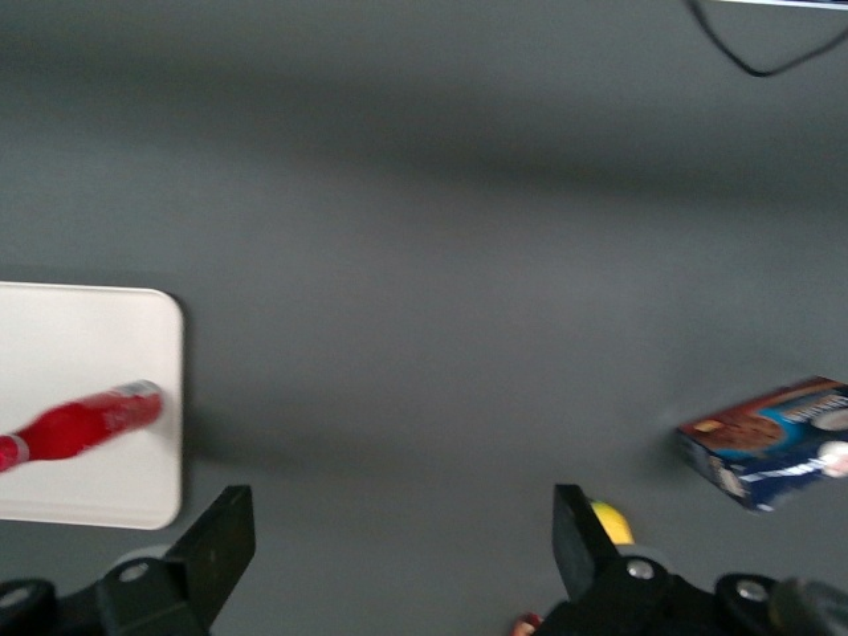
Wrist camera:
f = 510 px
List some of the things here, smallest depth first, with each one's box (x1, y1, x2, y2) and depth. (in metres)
1. red bottle: [0, 380, 163, 472]; 0.420 m
2. blue snack box: [677, 376, 848, 511]; 0.436 m
3. white tray: [0, 282, 183, 529]; 0.557 m

